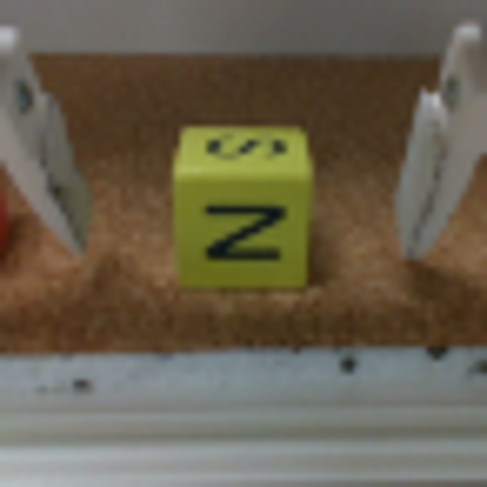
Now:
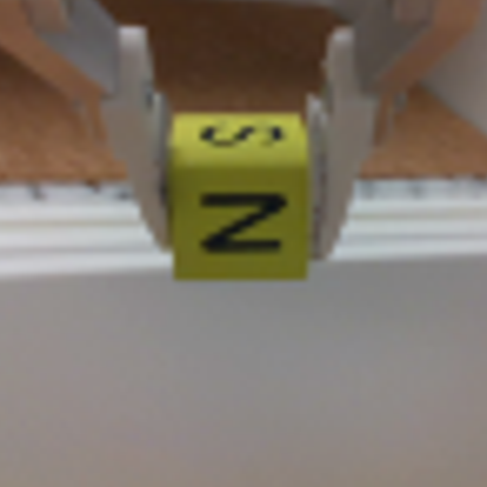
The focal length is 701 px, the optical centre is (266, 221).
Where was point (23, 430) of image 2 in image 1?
out of view
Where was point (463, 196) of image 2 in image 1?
out of view
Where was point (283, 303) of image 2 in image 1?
out of view
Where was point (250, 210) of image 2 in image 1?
moved
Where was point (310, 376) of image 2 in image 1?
out of view
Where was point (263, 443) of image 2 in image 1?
out of view
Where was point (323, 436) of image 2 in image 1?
out of view
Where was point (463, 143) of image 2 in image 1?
out of view
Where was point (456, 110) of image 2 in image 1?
out of view
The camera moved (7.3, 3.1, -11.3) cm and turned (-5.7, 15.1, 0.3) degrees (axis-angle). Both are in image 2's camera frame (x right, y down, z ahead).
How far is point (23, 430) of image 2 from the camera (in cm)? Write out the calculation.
In image 1: out of view, so can't triangulate
Estimated depth ~ 26.8 cm
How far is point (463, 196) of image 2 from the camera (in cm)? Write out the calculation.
In image 1: out of view, so can't triangulate
Estimated depth ~ 32.6 cm
